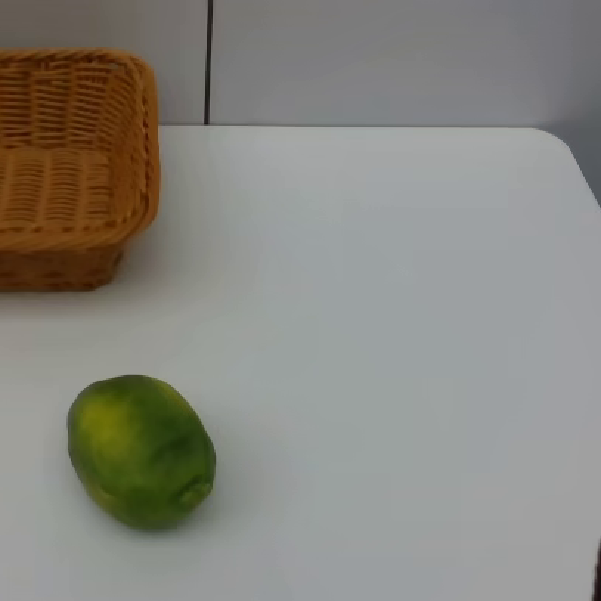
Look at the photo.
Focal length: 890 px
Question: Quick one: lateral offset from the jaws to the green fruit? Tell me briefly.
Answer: Just about 0.040 m to the left.

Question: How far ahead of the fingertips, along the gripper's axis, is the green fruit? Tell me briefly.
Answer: 0.249 m.

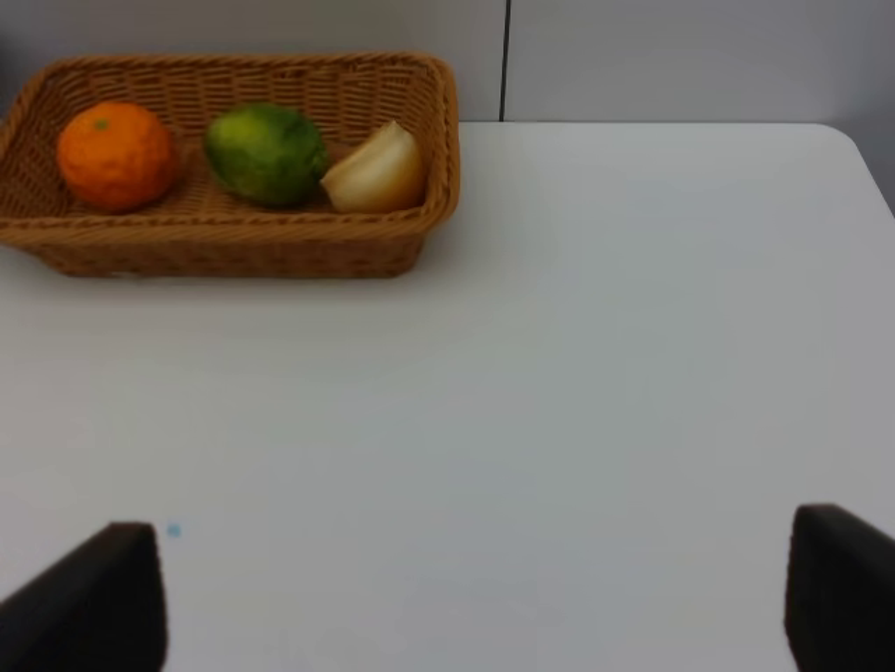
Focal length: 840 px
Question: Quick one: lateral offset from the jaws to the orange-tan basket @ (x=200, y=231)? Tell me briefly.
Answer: Just about 0.143 m to the left.

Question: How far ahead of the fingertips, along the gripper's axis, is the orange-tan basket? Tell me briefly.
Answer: 0.372 m.

